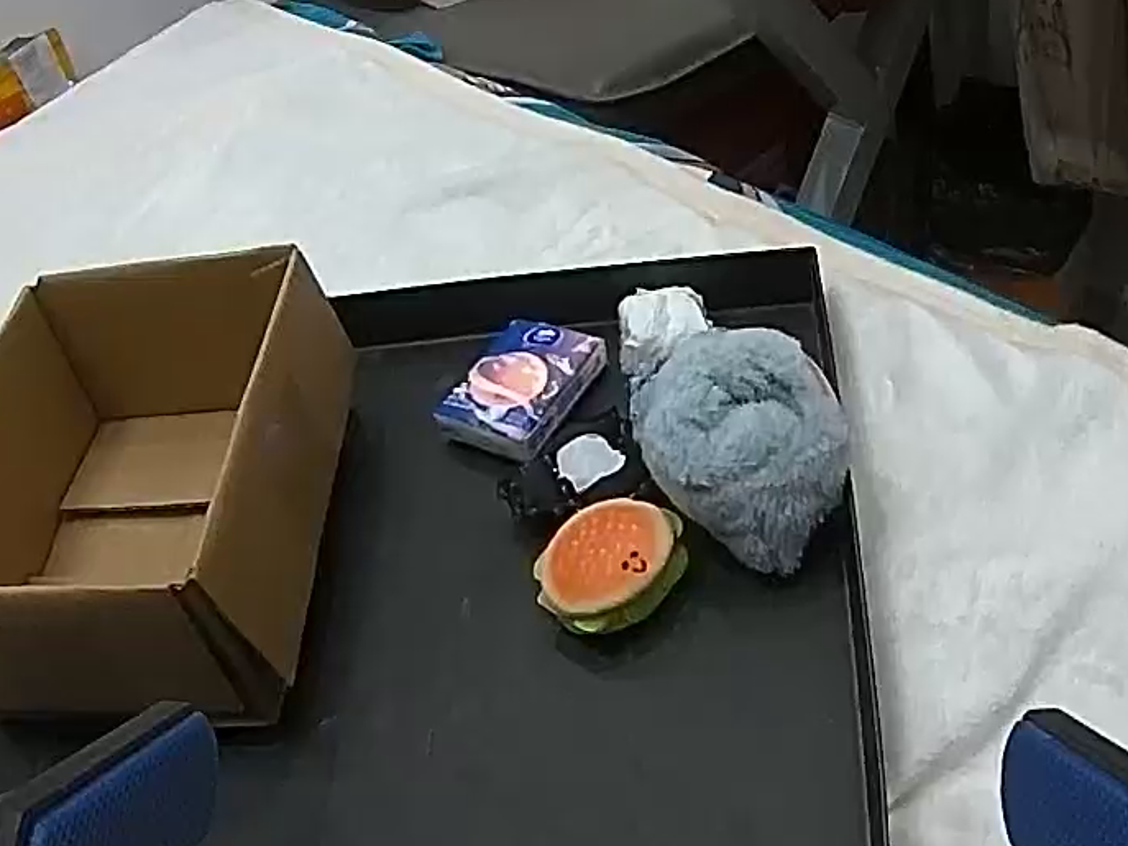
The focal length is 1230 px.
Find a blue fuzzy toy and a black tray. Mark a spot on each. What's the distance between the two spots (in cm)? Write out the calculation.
Blue fuzzy toy: at (741, 429), depth ≈ 45.4 cm
Black tray: at (476, 800), depth ≈ 42.8 cm
Gap across the image ≈ 16.5 cm
Depth gap = 45.4 - 42.8 = 2.6 cm
Total distance = √(gap across the image² + depth gap²) = √(16.5² + 2.6²) = 16.7 cm
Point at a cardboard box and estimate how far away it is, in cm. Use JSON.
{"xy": [112, 526], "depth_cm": 55.0}
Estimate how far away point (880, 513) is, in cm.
48.7
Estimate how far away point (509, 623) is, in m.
0.484
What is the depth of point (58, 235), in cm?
79.6
